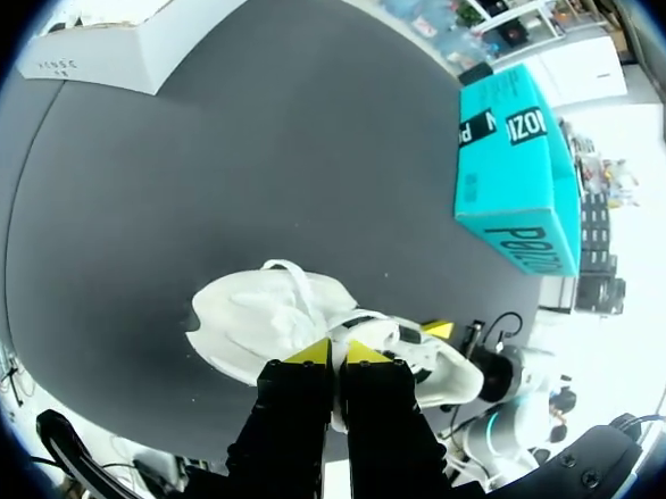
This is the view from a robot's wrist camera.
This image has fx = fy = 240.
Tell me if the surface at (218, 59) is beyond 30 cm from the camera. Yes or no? no
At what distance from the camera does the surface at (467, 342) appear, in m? 0.290 m
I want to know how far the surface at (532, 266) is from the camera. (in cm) 39.7 cm
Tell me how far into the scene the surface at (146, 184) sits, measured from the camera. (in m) 0.162 m
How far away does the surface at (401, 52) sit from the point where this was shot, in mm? 283 mm
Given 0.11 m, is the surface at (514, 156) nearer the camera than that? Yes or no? no
